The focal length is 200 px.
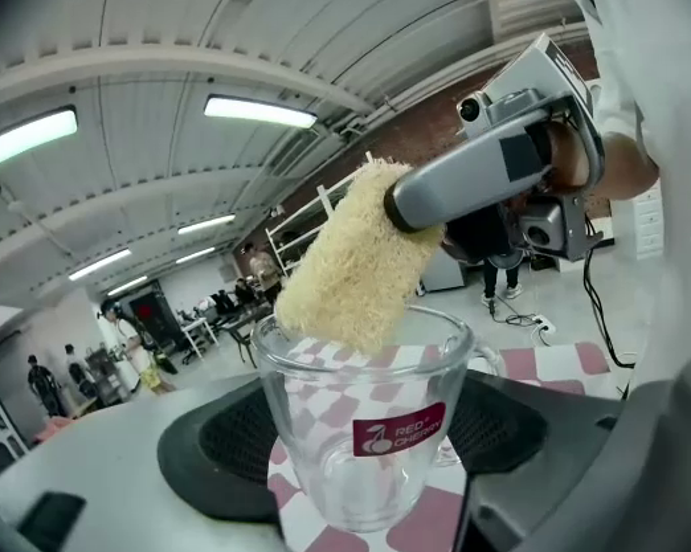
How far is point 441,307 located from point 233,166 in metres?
3.770

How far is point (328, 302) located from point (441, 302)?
2.549m

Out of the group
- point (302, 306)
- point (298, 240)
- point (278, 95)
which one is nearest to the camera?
point (302, 306)

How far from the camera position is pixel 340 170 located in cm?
334.7

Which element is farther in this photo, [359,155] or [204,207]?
[204,207]

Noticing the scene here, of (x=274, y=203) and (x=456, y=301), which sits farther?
(x=274, y=203)

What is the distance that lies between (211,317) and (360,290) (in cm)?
677.8

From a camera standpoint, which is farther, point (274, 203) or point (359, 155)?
point (274, 203)

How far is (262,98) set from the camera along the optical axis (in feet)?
5.682

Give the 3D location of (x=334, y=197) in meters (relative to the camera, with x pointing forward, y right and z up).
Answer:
(3.385, -0.210, 1.374)

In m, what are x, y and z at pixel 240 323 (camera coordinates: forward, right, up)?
(2.492, -1.403, -0.630)

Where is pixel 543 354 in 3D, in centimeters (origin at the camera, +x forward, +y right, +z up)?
(23.2, 32.9, -13.4)

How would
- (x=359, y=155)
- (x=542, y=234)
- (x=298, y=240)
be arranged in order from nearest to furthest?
(x=542, y=234) → (x=359, y=155) → (x=298, y=240)

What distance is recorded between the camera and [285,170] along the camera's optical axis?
3.255m

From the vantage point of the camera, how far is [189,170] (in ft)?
7.707

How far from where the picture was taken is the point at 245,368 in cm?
264.5

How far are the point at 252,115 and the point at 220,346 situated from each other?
4625 mm

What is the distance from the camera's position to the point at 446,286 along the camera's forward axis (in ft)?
7.843

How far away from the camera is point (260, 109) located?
147.4 centimetres

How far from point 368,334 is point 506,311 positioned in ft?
7.078

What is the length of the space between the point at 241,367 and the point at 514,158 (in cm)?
344.9

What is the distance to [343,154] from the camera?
3194 millimetres

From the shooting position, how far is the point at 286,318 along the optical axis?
75 mm
